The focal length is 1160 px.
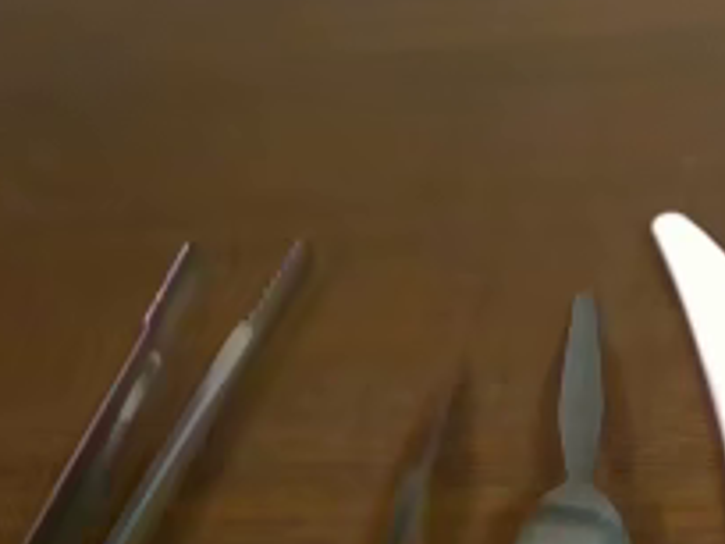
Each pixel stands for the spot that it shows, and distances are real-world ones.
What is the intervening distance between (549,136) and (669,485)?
6.86 inches

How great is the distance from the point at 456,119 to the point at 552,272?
0.106 m

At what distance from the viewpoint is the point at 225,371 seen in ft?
1.206

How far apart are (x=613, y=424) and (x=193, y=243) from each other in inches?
7.15

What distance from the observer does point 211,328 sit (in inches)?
15.32

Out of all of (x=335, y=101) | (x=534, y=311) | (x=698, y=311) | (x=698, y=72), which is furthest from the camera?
(x=335, y=101)

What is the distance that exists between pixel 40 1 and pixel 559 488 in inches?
17.43

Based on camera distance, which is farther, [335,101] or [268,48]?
[268,48]

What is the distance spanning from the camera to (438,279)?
0.377 m

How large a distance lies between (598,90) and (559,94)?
1.5 cm

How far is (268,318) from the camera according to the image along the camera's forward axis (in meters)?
0.386

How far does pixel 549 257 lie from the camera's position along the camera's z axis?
372 millimetres

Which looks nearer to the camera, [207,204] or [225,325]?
[225,325]

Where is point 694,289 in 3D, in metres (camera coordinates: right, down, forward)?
(0.099, 0.005, 0.336)

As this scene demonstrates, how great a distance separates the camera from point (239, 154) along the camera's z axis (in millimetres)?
471

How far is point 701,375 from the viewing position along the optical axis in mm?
312

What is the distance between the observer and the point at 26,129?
53.0cm

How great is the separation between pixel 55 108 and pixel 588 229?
264 mm

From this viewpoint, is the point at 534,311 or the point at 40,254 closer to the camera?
the point at 534,311

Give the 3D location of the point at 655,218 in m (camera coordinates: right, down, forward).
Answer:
(0.094, -0.018, 0.365)

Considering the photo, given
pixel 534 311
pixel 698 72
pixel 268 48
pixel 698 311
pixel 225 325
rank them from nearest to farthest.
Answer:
pixel 698 311 < pixel 534 311 < pixel 225 325 < pixel 698 72 < pixel 268 48

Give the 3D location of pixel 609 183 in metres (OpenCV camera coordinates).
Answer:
(0.085, -0.031, 0.394)

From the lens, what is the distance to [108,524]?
0.334 meters
